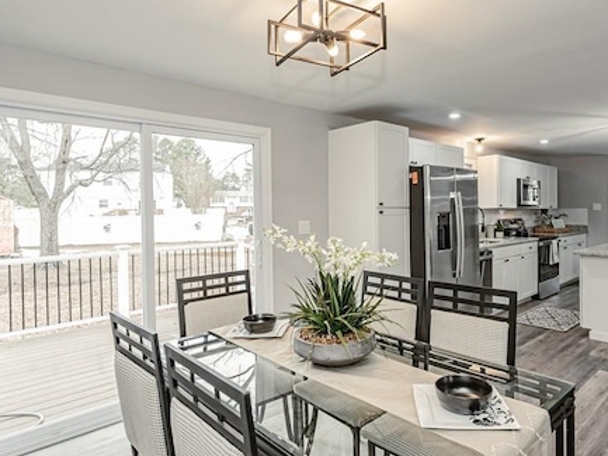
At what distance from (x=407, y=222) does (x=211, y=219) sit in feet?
6.23

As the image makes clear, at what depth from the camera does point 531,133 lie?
200 inches

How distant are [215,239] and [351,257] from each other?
2.29 meters

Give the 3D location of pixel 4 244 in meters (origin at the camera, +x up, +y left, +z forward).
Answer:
(-0.10, 1.86, 2.92)

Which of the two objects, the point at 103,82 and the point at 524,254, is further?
the point at 524,254

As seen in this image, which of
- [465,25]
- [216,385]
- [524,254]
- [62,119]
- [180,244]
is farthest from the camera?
[524,254]

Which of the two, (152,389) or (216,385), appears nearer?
(216,385)

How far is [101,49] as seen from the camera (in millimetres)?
2676

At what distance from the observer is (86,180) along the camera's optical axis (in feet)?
10.5

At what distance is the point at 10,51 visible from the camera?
2661mm

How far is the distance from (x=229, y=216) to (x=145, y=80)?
125 cm

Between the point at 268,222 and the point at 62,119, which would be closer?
the point at 62,119

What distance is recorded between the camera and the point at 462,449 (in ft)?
3.83

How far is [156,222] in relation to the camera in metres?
3.37

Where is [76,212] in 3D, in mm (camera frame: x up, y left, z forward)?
(117, 1593, 3219)

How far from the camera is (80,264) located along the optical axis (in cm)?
368

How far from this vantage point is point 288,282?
3.92 meters

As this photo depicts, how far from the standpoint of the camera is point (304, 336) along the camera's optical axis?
180cm

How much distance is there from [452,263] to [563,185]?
15.9 ft

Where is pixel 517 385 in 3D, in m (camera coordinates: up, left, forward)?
(-0.61, -0.83, 1.55)

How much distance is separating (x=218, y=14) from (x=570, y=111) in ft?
11.7

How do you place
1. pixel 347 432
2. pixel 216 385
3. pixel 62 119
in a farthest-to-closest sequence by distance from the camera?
pixel 62 119
pixel 347 432
pixel 216 385

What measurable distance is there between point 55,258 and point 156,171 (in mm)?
968
